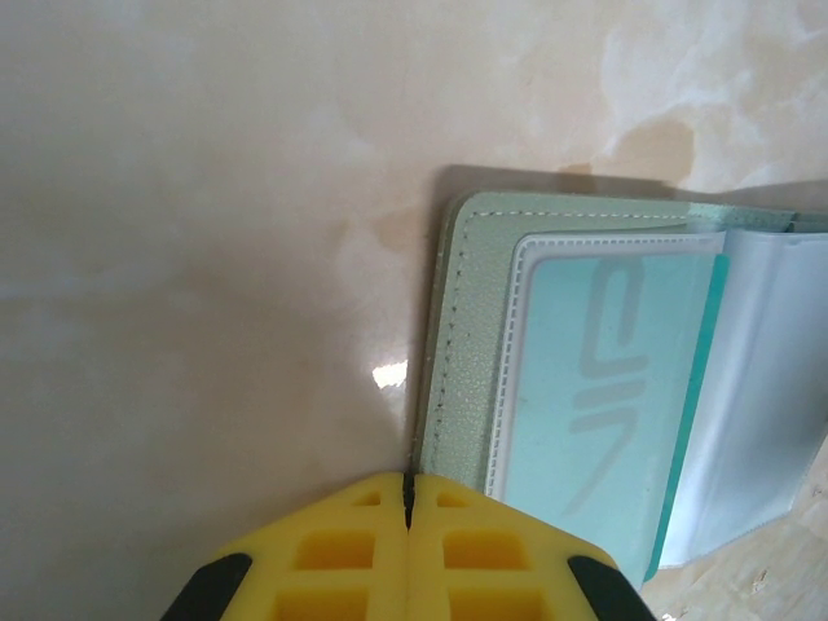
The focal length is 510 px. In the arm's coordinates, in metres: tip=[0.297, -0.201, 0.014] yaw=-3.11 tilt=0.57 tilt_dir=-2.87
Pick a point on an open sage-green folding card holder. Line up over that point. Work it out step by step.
Open sage-green folding card holder: at (472, 349)
Going straight down, the gripper lands at: (404, 494)
Offset right in the picture ≈ 0.010 m
Offset up in the picture ≈ 0.030 m
Picture right, in the arm's axes = (cos(yaw), sin(yaw)) = (cos(-3.11), sin(-3.11)) = (-1.000, -0.032)
Picture up, in the arm's axes = (-sin(yaw), cos(yaw)) = (0.032, -1.000)
Move = offset right × picture right + offset up × picture up = 0.010 × (-1.000, -0.032) + 0.030 × (0.032, -1.000) = (-0.009, -0.030) m
Target = tip + move = (0.297, -0.201) + (-0.009, -0.030) = (0.288, -0.231) m
Length of the move = √((-0.009)² + (-0.030)²) = 0.031 m
Lined up already (within 0.02 m)? 0.031 ≥ 0.02, so no
